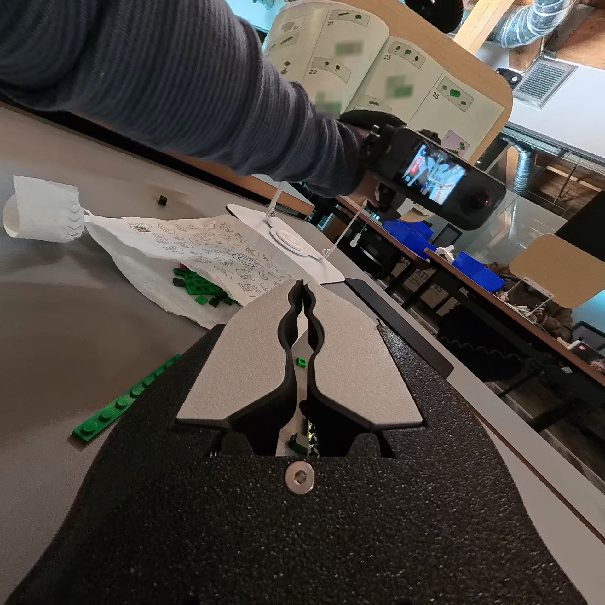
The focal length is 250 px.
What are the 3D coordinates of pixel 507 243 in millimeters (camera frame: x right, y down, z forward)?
(2484, -721, 3081)

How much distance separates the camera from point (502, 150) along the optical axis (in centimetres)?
336.9

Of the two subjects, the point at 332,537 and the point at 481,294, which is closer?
the point at 332,537

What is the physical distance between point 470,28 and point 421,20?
288.9 centimetres

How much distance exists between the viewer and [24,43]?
0.336 ft

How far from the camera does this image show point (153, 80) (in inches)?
5.20

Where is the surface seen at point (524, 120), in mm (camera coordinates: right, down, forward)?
(2546, -2086, 2915)

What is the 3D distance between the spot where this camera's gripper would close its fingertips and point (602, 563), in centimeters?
43.1

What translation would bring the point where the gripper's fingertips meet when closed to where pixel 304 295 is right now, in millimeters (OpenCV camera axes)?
(1, 6, -25)

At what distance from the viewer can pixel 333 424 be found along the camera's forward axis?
0.228 feet

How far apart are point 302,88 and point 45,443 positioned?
26.7cm

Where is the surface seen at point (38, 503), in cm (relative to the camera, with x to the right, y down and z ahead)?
(-9.6, 7.3, 9.2)

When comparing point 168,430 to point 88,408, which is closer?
point 168,430

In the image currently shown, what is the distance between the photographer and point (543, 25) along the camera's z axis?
2.054 metres

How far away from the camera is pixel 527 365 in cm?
136.9

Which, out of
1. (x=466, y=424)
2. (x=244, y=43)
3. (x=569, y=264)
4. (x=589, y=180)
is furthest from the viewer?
(x=589, y=180)

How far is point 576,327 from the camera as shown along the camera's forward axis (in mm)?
1973

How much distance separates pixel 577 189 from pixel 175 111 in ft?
14.926

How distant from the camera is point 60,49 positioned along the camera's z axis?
0.108m

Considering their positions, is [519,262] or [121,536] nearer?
[121,536]

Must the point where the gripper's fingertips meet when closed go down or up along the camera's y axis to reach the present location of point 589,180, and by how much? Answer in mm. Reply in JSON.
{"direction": "up", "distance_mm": 1391}

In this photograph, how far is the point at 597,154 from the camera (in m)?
2.602

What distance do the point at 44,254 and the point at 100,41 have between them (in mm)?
133

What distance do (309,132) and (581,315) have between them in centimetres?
391.7

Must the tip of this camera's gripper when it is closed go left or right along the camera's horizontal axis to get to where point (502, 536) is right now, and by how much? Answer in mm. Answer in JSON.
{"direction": "right", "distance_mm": 34}

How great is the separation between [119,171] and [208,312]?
0.260 metres

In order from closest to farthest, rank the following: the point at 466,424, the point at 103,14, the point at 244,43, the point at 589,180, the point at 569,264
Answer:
1. the point at 466,424
2. the point at 103,14
3. the point at 244,43
4. the point at 569,264
5. the point at 589,180
